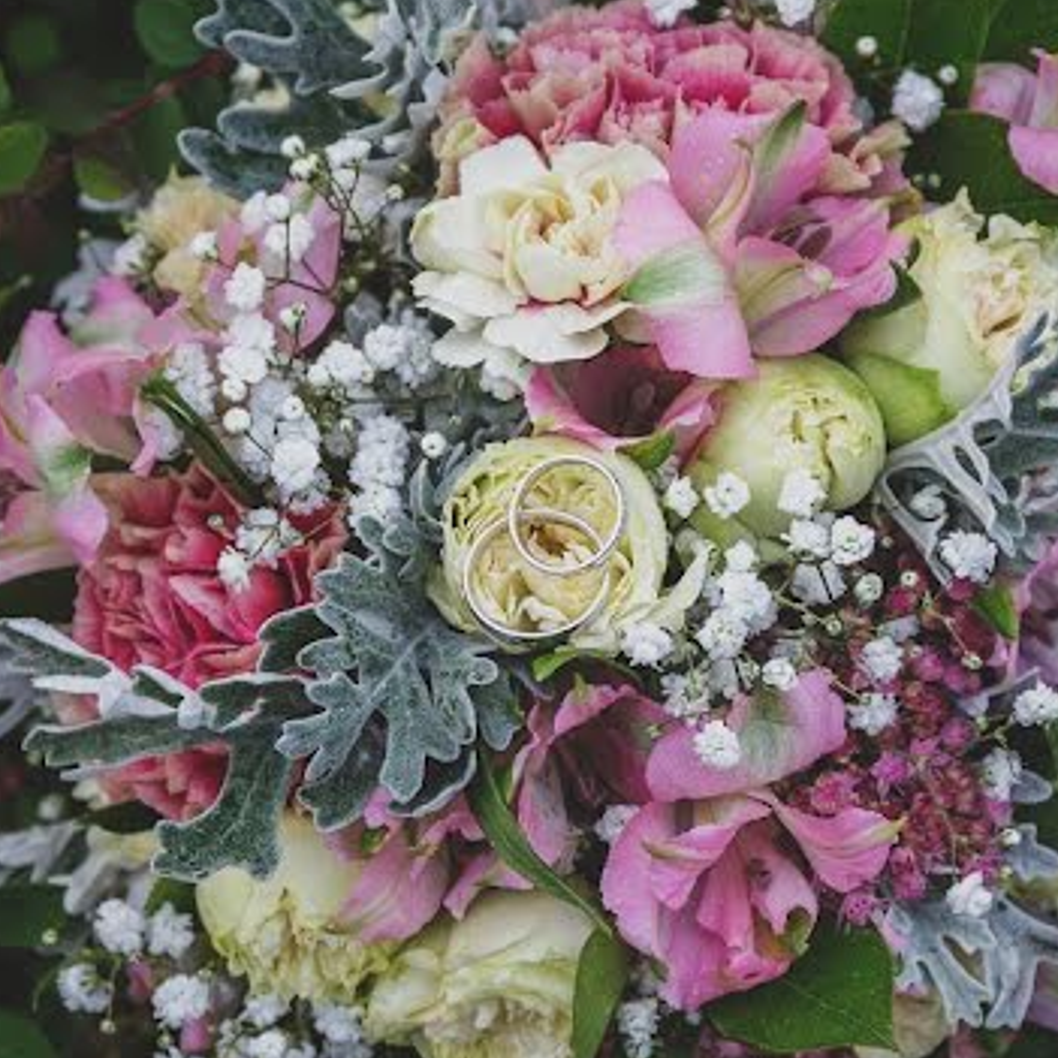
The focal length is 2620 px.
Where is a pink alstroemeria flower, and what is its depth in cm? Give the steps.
Pixel: (736, 845)
Endpoints: (667, 996), (827, 676)
Apparent size = √((827 - 667)² + (996 - 676)²) = 358 px
Real size ≈ 5.9 cm
Distance = focal length · real size / apparent size = 2620 · 5.9 / 358 = 43.2 cm
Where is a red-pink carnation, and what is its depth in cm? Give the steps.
Pixel: (655, 85)
Endpoints: (456, 73), (851, 97)
Apparent size = √((851 - 456)² + (97 - 73)²) = 396 px
Real size ≈ 6.8 cm
Distance = focal length · real size / apparent size = 2620 · 6.8 / 396 = 45.0 cm
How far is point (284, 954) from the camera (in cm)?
45.2
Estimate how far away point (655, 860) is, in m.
0.428
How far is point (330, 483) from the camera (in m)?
0.450
